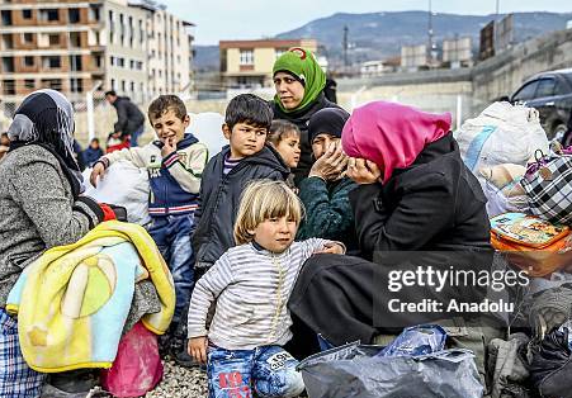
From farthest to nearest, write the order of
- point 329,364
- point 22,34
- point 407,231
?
1. point 22,34
2. point 407,231
3. point 329,364

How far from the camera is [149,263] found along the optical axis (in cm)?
378

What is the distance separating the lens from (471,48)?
54.9 meters

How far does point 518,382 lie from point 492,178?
1768 mm

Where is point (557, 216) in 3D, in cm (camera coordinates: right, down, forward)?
(149, 9, 397)

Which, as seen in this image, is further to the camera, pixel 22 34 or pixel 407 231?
pixel 22 34

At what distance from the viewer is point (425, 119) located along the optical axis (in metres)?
3.46

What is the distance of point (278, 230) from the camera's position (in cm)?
339

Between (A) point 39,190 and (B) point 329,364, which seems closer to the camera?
(B) point 329,364

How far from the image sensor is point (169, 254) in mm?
4663

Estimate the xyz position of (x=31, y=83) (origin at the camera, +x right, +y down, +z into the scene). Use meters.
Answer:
(-25.57, -11.64, 73.50)

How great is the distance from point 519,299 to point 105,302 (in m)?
2.15

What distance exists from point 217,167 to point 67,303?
121cm

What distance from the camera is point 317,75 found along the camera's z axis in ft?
16.2

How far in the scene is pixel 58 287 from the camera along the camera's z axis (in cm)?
354

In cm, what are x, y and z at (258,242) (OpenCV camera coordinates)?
(-13, 21, 351)

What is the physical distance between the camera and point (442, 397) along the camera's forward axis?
262 centimetres

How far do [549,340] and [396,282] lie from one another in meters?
0.81

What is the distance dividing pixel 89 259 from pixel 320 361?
1.45 meters

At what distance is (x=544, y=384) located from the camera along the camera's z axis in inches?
123

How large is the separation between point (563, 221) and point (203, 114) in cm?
326

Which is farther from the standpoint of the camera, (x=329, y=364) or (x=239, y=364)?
(x=239, y=364)

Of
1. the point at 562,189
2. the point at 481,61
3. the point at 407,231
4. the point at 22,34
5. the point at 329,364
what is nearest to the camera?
the point at 329,364
